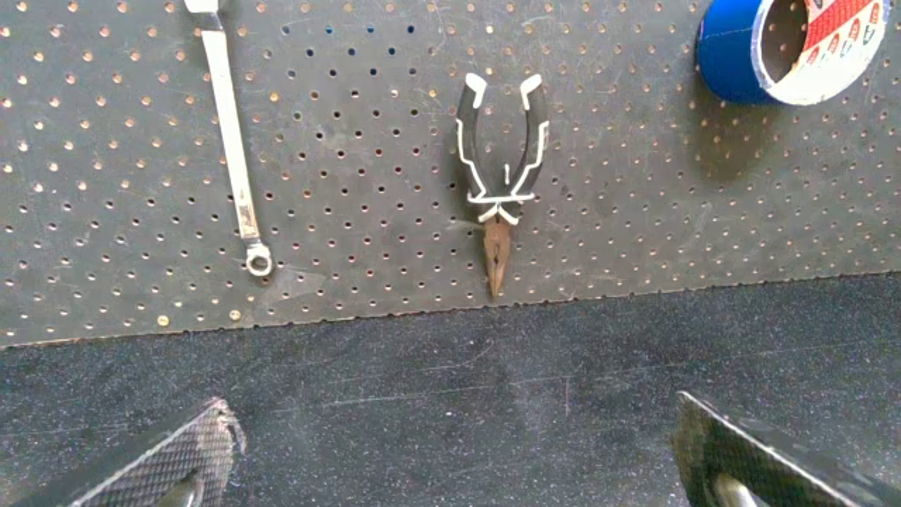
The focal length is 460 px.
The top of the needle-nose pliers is 177 millimeters above the work surface.
